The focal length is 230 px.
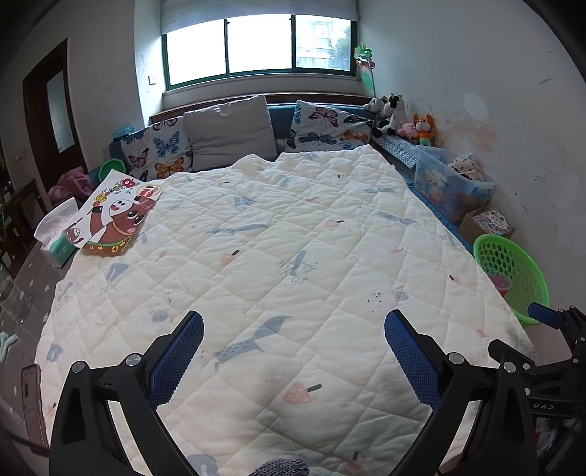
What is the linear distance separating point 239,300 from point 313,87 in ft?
7.402

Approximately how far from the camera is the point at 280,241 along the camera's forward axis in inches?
13.41

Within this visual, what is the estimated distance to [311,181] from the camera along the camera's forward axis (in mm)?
489

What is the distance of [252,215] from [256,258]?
0.108 metres

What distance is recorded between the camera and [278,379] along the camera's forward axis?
192 millimetres

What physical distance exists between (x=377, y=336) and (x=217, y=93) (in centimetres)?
231.4

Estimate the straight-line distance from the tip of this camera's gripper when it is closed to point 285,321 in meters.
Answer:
0.121

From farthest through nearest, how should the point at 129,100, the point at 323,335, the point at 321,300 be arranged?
the point at 129,100
the point at 321,300
the point at 323,335

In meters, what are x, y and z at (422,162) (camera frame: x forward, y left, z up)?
(0.983, -0.688, 0.458)

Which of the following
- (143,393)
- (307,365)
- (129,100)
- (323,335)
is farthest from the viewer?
(129,100)

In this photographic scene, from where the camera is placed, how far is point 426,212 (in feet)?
1.301

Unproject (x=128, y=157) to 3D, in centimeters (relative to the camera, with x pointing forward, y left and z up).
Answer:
(125.7, 122.5, 68.7)

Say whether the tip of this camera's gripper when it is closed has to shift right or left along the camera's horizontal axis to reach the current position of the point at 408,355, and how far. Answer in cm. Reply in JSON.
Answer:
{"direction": "right", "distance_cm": 5.1}

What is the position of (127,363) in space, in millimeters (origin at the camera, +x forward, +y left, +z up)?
(58, 60, -42)

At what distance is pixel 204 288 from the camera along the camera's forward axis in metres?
0.276

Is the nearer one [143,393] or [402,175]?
[143,393]

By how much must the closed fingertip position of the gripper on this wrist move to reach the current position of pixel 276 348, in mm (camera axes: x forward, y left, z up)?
(87, 16, -68)

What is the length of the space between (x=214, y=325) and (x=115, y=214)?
1.221 feet

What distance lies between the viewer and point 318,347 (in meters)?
0.217

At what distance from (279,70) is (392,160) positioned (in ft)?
5.052

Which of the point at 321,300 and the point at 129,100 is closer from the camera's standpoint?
the point at 321,300

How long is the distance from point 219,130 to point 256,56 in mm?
1224

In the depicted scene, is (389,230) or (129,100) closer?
(389,230)

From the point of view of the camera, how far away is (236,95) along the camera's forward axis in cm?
174.0

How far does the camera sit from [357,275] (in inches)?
11.38

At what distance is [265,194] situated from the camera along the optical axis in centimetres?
44.5

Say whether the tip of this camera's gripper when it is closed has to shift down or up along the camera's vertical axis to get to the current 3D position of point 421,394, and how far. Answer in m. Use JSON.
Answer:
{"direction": "down", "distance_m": 0.022}
